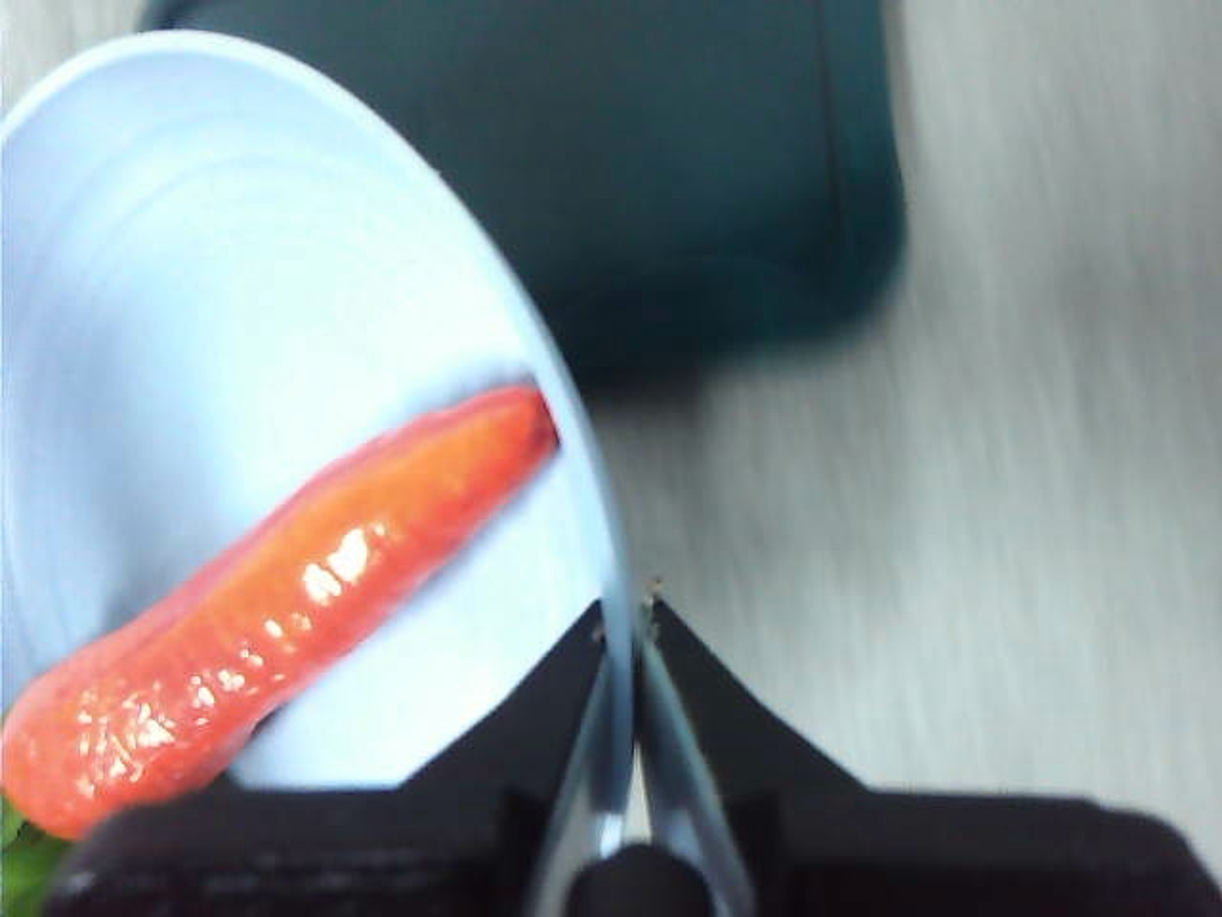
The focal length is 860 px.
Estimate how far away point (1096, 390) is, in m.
0.174
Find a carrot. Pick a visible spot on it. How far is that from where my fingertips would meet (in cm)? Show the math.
Where the fingertips would meet: at (633, 662), depth: about 12.3 cm
Carrot: at (142, 715), depth: about 17.3 cm
Forward = object depth - fingertip depth = 17.3 - 12.3 = 5.0 cm
Right of the fingertips: about -9.8 cm
Down from the fingertips: about 2.2 cm
Total distance = sqrt(forward^2 + right^2 + down^2) = sqrt(5.0^2 + (-9.8)^2 + 2.2^2) = 11.2 cm
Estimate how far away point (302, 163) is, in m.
0.158
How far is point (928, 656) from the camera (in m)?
0.191
